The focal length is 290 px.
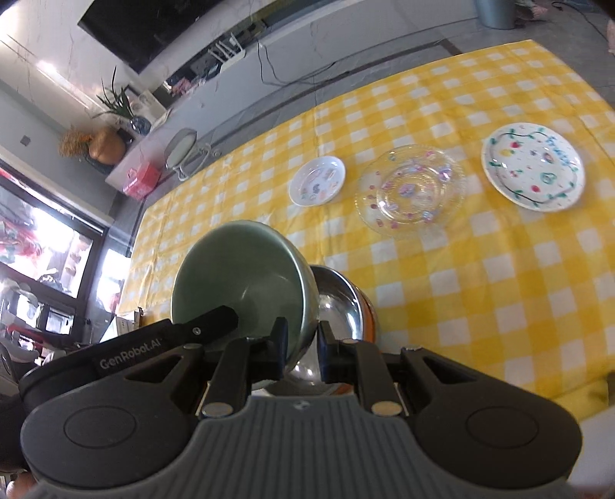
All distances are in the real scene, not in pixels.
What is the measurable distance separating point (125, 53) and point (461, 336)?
7.179 ft

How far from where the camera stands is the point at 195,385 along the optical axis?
7.6 centimetres

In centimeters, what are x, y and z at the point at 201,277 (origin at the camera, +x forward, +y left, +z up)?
(16.2, 5.9, -1.1)

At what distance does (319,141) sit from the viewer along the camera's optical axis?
1.572 feet

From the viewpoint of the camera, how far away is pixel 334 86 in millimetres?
1249

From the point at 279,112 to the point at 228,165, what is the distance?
971 millimetres

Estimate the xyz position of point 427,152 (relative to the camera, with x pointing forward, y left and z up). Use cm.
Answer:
(34.0, -16.5, 14.1)

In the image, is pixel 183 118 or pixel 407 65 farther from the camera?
pixel 183 118

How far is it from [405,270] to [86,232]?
2.862 m

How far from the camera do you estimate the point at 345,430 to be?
0.050 metres

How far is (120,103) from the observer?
158.5 centimetres

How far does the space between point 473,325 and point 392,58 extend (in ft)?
4.581

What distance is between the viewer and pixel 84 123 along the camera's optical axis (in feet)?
5.595

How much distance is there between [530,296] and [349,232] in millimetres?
235

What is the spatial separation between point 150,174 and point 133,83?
73.5cm

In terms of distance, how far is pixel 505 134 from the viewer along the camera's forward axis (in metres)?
0.285

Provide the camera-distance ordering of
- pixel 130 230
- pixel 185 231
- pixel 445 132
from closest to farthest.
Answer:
pixel 445 132, pixel 185 231, pixel 130 230

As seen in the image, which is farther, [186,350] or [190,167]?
[190,167]

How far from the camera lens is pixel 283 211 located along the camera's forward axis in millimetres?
452

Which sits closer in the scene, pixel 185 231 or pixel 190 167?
pixel 185 231

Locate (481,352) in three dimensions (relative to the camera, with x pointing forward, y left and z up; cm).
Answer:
(22.9, -17.2, -9.1)

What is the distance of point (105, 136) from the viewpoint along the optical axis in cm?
177.7

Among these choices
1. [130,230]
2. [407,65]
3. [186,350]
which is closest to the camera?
[186,350]
